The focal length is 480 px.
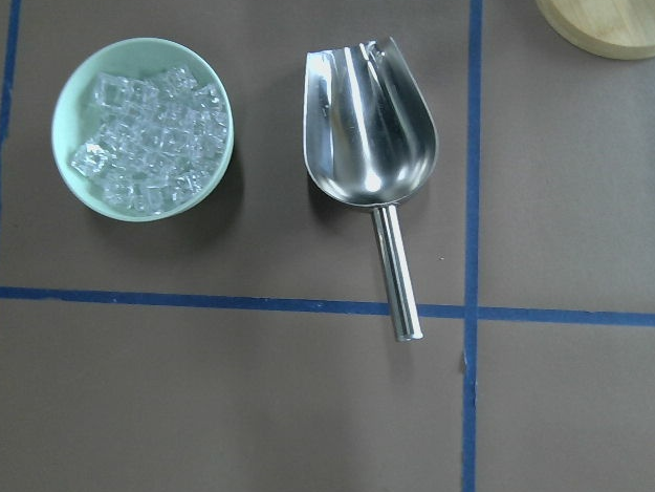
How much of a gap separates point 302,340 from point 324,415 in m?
0.061

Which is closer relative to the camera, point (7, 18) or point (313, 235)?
point (313, 235)

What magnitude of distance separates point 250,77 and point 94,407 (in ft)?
0.991

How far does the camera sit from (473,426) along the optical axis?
37.2 cm

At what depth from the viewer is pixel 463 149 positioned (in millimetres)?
388

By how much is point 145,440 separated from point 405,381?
8.44 inches

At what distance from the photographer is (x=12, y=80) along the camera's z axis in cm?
42.5

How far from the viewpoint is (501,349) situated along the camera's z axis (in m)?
0.374

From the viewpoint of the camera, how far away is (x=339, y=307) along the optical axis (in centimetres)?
38.7

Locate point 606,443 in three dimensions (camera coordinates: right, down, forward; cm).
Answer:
(20.9, 14.8, 36.3)

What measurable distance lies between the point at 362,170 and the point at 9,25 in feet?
1.133

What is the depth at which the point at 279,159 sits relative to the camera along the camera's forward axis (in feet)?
1.312

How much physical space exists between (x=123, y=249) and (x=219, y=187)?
0.315ft

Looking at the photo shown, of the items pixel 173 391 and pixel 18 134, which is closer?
pixel 173 391

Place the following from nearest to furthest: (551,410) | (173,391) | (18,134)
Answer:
(551,410), (173,391), (18,134)

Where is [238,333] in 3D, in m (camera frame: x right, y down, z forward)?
(-0.072, 0.070, 0.392)

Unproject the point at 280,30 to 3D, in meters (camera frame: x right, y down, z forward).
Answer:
(-0.040, -0.182, 0.408)

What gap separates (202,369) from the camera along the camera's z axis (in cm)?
39.2

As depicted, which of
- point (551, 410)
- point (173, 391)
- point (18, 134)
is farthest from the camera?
point (18, 134)

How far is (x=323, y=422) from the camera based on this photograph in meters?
0.382

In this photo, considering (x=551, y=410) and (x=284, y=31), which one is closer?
(x=551, y=410)

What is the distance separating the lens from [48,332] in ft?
1.329
